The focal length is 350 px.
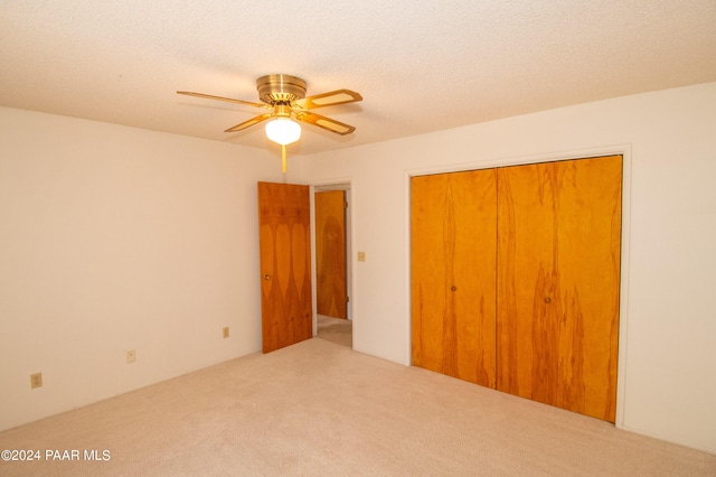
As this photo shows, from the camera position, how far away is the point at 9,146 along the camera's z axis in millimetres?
2551

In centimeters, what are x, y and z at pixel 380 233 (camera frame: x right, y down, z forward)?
(25, -6, 383)

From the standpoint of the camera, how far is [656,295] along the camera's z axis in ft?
7.74

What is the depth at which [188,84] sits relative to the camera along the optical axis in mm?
2100

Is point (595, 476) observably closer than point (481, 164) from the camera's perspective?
Yes

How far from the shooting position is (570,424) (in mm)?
2549

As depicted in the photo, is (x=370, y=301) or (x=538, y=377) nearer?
(x=538, y=377)

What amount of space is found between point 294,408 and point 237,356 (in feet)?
4.62

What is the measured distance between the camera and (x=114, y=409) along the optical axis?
2.83 meters

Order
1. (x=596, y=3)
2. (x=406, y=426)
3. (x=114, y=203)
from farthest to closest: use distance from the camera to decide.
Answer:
(x=114, y=203) > (x=406, y=426) > (x=596, y=3)

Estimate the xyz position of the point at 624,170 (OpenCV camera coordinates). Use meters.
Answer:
(1.88, -0.48, 2.45)

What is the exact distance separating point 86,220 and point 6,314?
2.80 ft

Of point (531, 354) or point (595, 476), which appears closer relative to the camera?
point (595, 476)

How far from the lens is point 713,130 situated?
7.05 feet

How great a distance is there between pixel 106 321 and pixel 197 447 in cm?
147

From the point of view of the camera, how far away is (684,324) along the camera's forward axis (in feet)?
7.47

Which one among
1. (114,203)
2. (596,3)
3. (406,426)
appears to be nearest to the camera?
(596,3)

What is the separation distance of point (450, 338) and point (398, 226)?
1.23 metres

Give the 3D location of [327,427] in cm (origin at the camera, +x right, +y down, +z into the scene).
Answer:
(-23, 139, 255)

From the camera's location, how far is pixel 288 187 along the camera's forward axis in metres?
4.23

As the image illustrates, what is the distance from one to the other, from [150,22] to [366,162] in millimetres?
2634

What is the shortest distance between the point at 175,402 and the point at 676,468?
3.57 m

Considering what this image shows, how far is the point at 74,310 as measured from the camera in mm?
2852
